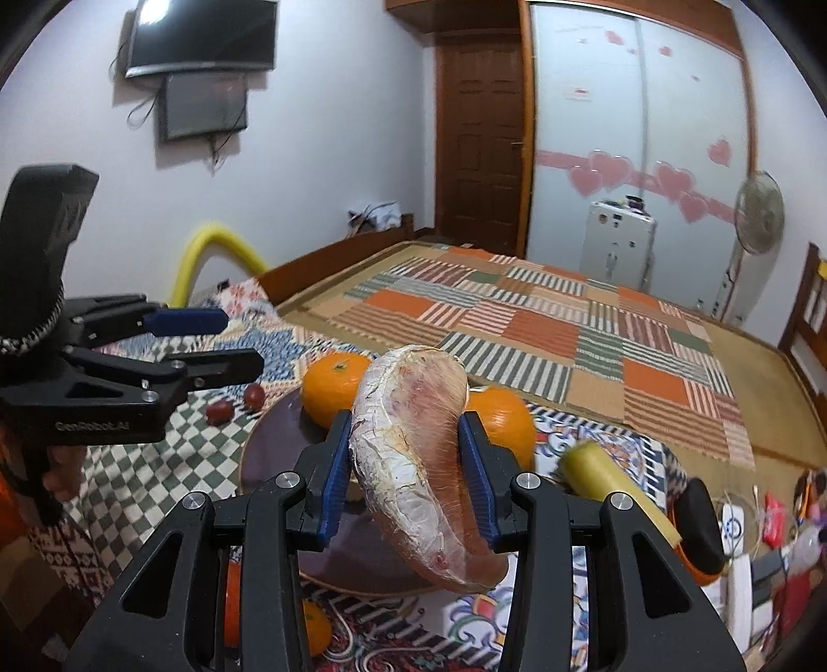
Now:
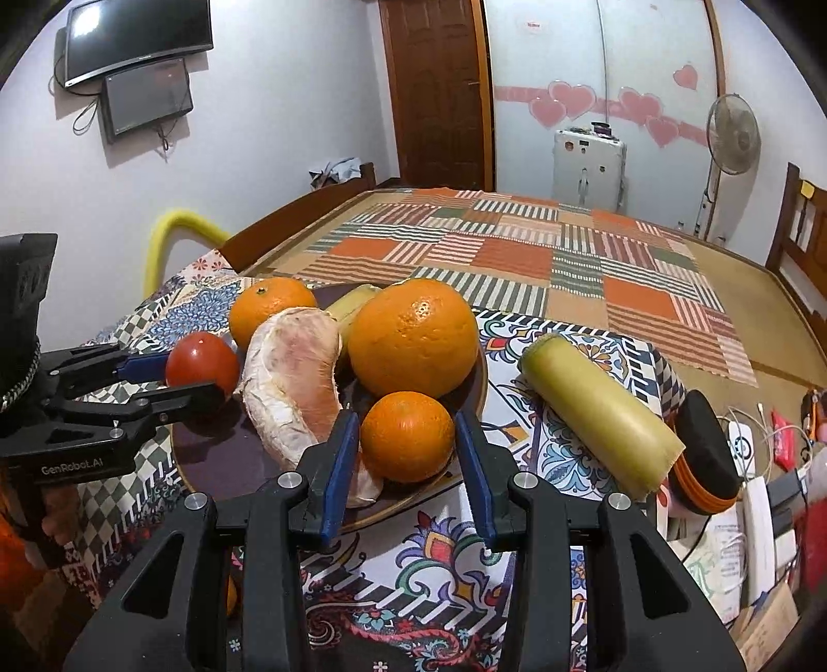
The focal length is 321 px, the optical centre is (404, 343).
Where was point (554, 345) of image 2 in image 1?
[590, 449]
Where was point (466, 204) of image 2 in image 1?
[500, 271]
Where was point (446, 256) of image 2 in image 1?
[479, 324]
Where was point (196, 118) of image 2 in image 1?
[248, 137]
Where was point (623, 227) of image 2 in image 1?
[646, 307]
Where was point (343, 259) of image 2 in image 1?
[380, 311]
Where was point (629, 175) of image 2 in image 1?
[656, 251]
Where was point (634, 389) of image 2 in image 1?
[646, 485]
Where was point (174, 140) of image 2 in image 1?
[224, 155]
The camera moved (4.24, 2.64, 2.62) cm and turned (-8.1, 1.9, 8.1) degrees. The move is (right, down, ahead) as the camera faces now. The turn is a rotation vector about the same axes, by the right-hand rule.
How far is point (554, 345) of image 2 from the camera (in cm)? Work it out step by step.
Same point in image 1: (590, 449)
Lens distortion: too large to triangulate
Depth by eye ≈ 16.7 cm
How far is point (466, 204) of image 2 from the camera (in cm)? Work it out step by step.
Same point in image 1: (500, 271)
Lens distortion: too large to triangulate
Depth by eye ≈ 102.1 cm
